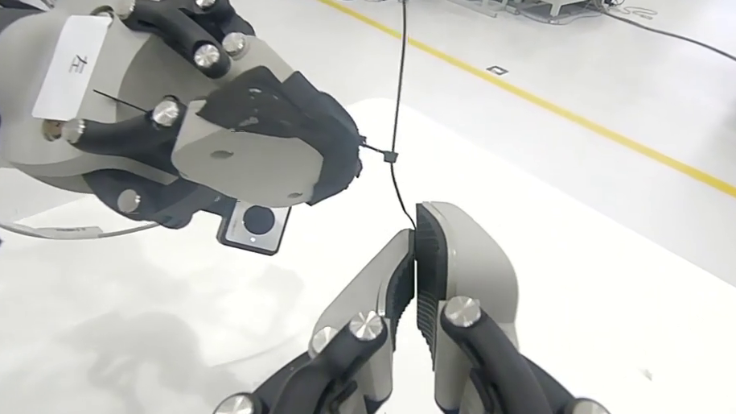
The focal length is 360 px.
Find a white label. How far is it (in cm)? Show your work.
Pixel: (83, 35)
Edges: (52, 120), (90, 16)
Apparent span = √((90 − 52)² + (120 − 16)²) = 111 px
Physical span ≈ 3.8 cm
Depth = focal length × physical span / apparent span = 360 × 3.8 / 111 = 12.3 cm
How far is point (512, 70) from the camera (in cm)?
251.4
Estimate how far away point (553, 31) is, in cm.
317.5
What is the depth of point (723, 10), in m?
4.03
